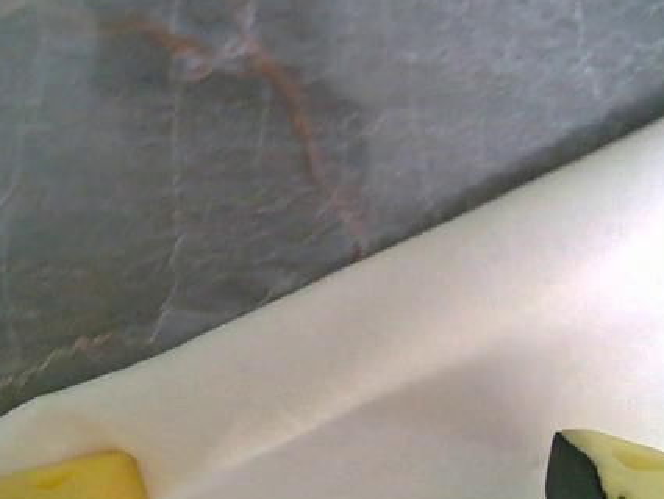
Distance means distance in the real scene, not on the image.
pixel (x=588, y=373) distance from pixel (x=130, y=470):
0.072 m
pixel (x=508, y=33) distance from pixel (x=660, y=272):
0.044 m
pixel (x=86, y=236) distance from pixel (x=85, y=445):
0.030 m
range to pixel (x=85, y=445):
0.088 m
